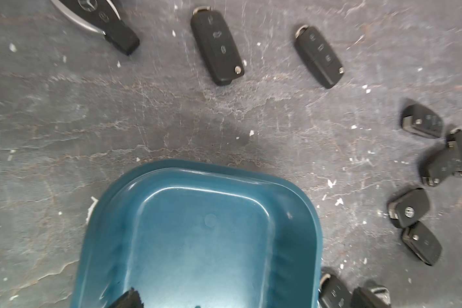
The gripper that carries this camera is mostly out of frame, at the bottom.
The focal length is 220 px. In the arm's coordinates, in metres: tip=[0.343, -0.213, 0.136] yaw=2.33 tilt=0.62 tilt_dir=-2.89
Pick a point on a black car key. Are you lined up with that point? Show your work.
Black car key: pixel (317, 54)
Going straight down, the gripper lands at: (204, 245)
Offset right in the image ≈ 0.116 m
Offset up in the image ≈ 0.188 m
Image right, in the arm's axes = (cos(yaw), sin(yaw)) = (cos(2.33), sin(2.33)) = (-0.688, 0.725)
Image up, in the arm's axes = (-sin(yaw), cos(yaw)) = (-0.725, -0.688)
Move = offset right · image right + offset up · image up = 0.116 · (-0.688, 0.725) + 0.188 · (-0.725, -0.688) = (-0.216, -0.045) m
Goal = tip + move = (0.343, -0.213) + (-0.216, -0.045) = (0.127, -0.258) m
Distance to move = √((-0.216)² + (-0.045)²) = 0.221 m
Lined up (within 0.02 m)? 0.221 ≥ 0.02, so no
